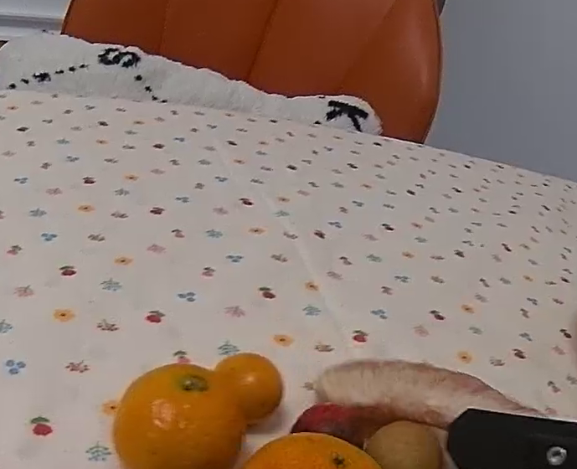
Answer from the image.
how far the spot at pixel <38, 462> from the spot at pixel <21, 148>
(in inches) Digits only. 8.8
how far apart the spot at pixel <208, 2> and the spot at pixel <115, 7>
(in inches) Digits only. 4.7
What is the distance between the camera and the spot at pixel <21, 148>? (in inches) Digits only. 13.4
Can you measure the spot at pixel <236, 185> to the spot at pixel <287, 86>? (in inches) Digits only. 17.9
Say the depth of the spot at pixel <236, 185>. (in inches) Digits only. 14.4
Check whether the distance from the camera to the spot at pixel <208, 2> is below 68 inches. Yes
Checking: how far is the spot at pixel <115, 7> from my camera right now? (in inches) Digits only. 28.6
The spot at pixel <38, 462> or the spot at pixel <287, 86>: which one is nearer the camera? spot at pixel <38, 462>
